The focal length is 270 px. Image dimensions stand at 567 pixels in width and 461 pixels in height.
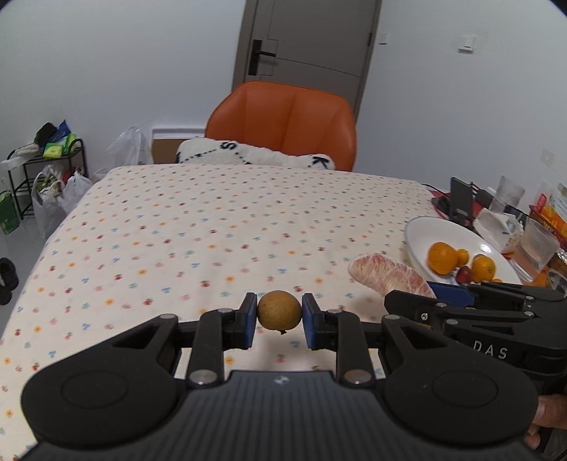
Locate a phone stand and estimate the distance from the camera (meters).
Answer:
(461, 198), 0.457 meters

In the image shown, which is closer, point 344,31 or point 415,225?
point 415,225

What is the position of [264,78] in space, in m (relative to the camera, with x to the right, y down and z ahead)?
(-0.106, -0.982, 1.423)

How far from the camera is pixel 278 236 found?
0.32 metres

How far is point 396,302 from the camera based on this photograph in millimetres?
166

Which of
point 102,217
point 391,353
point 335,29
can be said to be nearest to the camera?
point 391,353

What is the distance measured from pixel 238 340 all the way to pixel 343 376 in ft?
0.17

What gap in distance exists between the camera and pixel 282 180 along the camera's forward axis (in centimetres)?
46.3

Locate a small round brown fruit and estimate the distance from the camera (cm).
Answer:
(279, 310), 14.1 cm

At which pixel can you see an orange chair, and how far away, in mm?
[287, 123], 806 mm

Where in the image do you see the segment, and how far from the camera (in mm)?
(387, 278), 192 mm

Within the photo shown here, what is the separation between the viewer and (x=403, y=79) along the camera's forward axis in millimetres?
1195

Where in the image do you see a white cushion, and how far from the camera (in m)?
(255, 154), 0.738 m

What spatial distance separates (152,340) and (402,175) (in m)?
1.47

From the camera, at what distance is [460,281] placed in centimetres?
27.7

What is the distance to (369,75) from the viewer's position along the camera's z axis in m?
1.49

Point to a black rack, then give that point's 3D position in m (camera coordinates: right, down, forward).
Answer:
(83,156), at (-1.324, -0.541, 1.335)

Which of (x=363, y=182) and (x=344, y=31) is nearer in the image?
(x=363, y=182)

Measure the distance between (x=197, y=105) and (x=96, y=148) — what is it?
75.6 centimetres

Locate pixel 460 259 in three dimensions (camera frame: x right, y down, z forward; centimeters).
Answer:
(25.2, 3.1, 30.9)

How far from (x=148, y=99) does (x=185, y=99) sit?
240mm

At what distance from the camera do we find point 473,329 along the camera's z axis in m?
0.10

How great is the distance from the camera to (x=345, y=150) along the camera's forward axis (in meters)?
0.72
